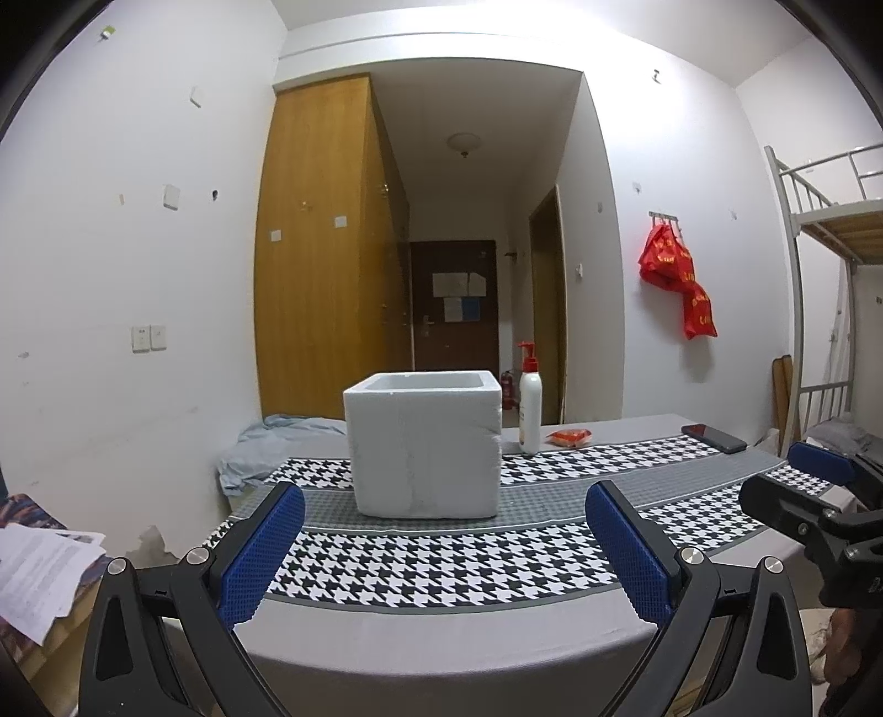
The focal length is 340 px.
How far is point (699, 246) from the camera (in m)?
1.39
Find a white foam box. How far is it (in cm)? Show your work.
Location: (424, 444)
Opposite edges: (348, 447), (500, 444)
Size in the image = sqrt((500 - 348)**2 + (447 - 444)**2) = 152 px
Actual size ~ 17.7 cm
Distance = focal length * actual size / size in the image = 340 * 17.7 / 152 = 39.6 cm
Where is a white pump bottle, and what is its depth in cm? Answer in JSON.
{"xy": [531, 408], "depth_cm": 58.8}
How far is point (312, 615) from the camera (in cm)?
22.8
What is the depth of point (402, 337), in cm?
320.1
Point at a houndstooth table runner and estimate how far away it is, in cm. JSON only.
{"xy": [442, 557], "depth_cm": 32.3}
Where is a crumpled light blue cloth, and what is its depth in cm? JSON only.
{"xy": [276, 447], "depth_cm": 133.3}
